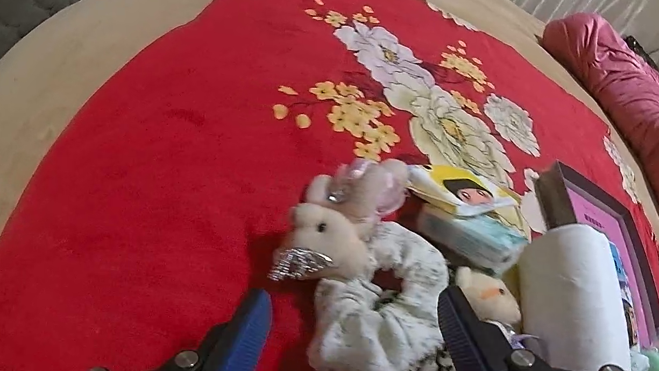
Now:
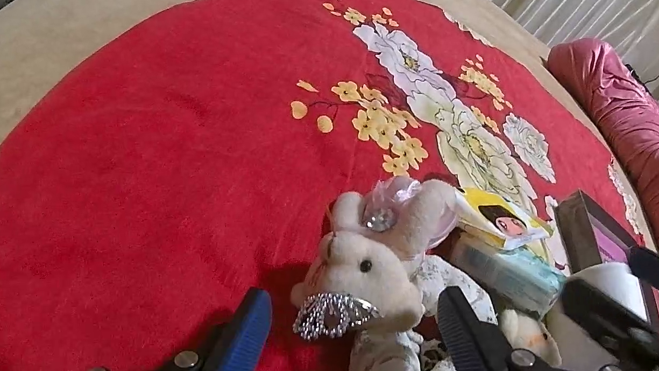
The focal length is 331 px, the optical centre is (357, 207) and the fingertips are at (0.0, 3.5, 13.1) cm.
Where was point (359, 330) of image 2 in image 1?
[320, 277]
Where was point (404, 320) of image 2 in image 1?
[354, 268]
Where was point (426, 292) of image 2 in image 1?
[378, 249]
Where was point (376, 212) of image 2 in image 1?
[336, 188]
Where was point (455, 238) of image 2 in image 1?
[416, 208]
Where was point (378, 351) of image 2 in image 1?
[334, 293]
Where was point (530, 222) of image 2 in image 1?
[497, 192]
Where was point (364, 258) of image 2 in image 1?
[320, 221]
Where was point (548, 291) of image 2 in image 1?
[499, 249]
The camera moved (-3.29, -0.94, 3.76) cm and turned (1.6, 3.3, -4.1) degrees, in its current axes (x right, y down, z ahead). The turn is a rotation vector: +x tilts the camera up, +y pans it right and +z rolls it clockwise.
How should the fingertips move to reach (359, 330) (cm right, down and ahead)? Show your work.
In image 1: (320, 277)
Lens distortion: small
Without the rotation = (320, 277) rotated by (-1.6, -3.3, 4.1) degrees = (295, 284)
Disparity in x = 295 - 359 = -64 px
Pixels from centre = 295 - 357 = -62 px
Depth = (focal length * move right - pixels from centre * move ahead) / disparity = (331 * (-3.29) - (-62) * 3.76) / (-64) = (-1088.99 - (-233.12)) / (-64) = -855.87 / (-64) = 13.4 cm
Right of the camera: about 0.1 cm
Down from the camera: about 5.2 cm
Offset = (right, down, depth) - fingertips = (0.1, 5.2, 13.4) - (0.0, 3.5, 13.1) = (0.1, 1.7, 0.3) cm
Between the fingers? maybe
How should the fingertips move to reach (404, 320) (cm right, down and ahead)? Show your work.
In image 1: (354, 268)
Lens distortion: small
Without the rotation = (354, 268) rotated by (-1.6, -3.3, 4.1) degrees = (330, 277)
Disparity in x = 330 - 404 = -74 px
Pixels from centre = 330 - 357 = -27 px
Depth = (focal length * move right - pixels from centre * move ahead) / disparity = (331 * (-3.29) - (-27) * 3.76) / (-74) = (-1088.99 - (-101.52)) / (-74) = -987.47 / (-74) = 13.3 cm
Right of the camera: about 2.0 cm
Down from the camera: about 4.8 cm
Offset = (right, down, depth) - fingertips = (2.0, 4.8, 13.3) - (0.0, 3.5, 13.1) = (2.0, 1.3, 0.2) cm
Between the fingers? maybe
